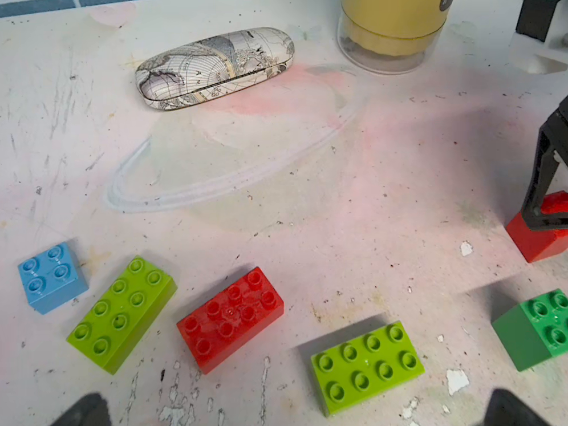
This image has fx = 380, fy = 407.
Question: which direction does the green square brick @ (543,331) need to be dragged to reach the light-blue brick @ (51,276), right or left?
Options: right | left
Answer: left

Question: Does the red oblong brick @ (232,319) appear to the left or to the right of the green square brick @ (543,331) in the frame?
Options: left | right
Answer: left

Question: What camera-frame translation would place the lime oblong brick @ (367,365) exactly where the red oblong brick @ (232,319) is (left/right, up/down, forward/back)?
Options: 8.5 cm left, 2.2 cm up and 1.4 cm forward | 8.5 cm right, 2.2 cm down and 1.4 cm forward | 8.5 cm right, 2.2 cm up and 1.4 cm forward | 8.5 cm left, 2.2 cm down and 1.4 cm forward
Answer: 8.5 cm left, 2.2 cm up and 1.4 cm forward

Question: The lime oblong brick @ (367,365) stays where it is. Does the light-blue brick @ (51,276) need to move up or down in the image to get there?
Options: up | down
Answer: down

